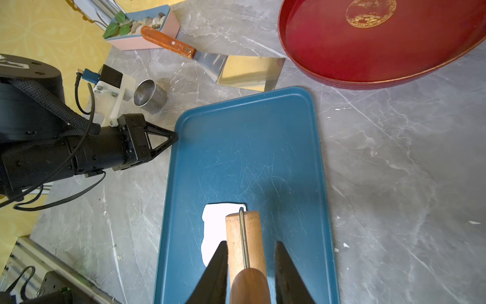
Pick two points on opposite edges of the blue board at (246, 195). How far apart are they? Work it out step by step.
Real size: about 27.9 cm
Edge pixels: (165, 195), (326, 195)
Apparent size = 326 - 165 = 161 px
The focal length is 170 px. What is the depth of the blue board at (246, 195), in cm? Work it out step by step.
Distance from the camera = focal length * real size / apparent size = 170 * 27.9 / 161 = 29.5 cm
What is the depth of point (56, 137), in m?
0.20
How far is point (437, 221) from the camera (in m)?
0.19
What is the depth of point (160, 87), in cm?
43.9
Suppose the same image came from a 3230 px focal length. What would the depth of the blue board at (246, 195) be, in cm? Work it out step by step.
Distance from the camera = focal length * real size / apparent size = 3230 * 27.9 / 161 = 559.7 cm
